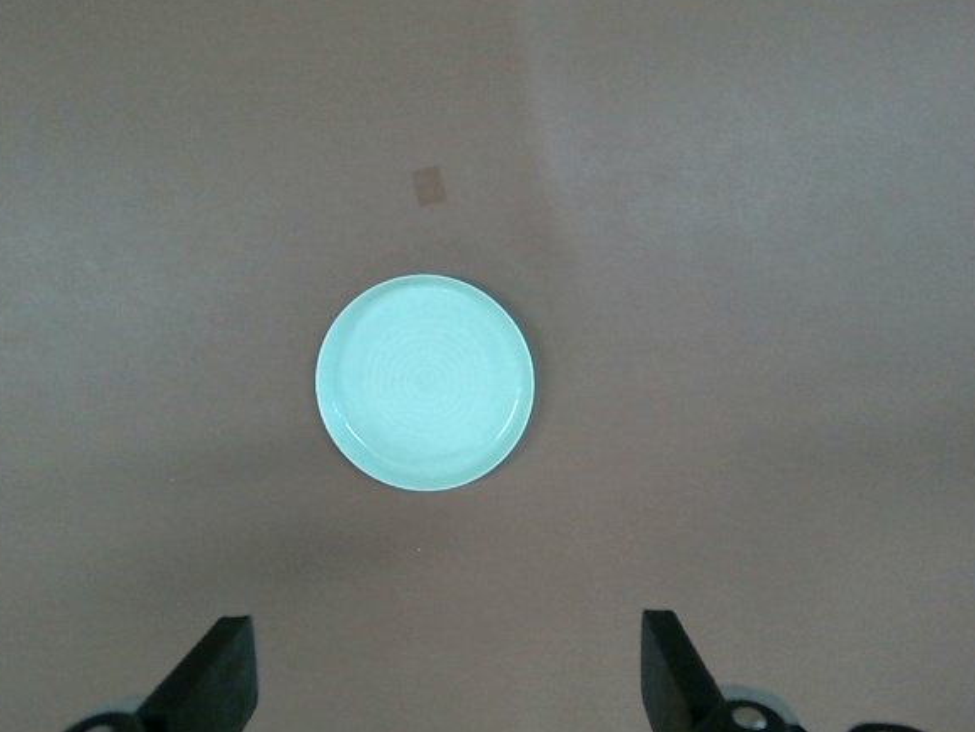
Moving forward 21 cm along where it's aimed, does the hand stay short of the green plate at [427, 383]? Write 1 for yes and 0 for no.
Answer:
1
how much left or right till im lined up with the green plate
I need it in centimetres.
Answer:
Roughly 4.7 cm left.
Which direction, up or down in its own view, must the hand go to point right at the green plate?
Answer:
Up, toward the green plate.
